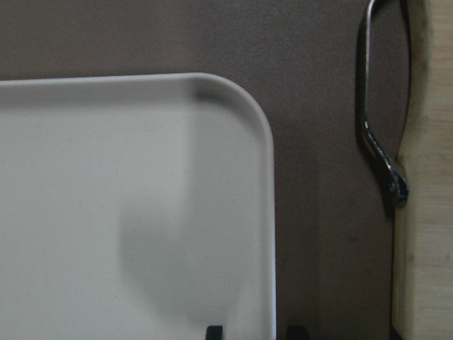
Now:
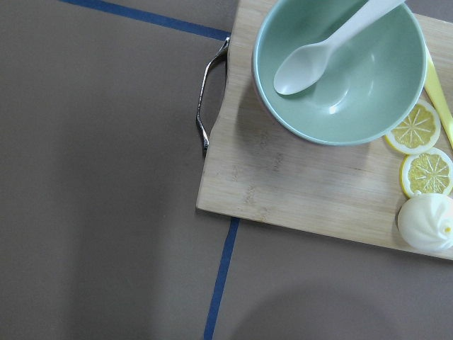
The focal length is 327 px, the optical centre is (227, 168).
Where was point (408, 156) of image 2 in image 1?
out of view
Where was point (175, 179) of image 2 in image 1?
[336, 278]
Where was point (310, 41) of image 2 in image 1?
out of view
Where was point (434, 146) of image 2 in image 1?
out of view
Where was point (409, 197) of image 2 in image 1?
out of view
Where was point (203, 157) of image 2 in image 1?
[390, 216]
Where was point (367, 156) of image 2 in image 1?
out of view
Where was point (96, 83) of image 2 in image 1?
[130, 100]
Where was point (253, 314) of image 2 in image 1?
out of view
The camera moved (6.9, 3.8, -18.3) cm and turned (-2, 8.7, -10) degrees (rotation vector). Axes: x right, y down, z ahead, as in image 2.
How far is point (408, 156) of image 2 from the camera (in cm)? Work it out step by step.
Same point in image 1: out of view, so can't triangulate
Depth ≈ 33.2 cm
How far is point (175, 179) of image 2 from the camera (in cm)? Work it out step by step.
Same point in image 1: (336, 278)
Lens distortion: small
Corrected for the turn = (336, 278) rotated by (2, -8.7, 10) degrees = (264, 274)
Shift in y = 274 − 179 = 95 px
Pixels from centre = 274 − 168 = 106 px
Depth = (focal length × move down − pixels from centre × move ahead) / shift = (327 × 3.8 − 106 × (-18.3)) / 95 = (1242.6 − (-1939.8)) / 95 = 3182.4 / 95 = 33.5 cm
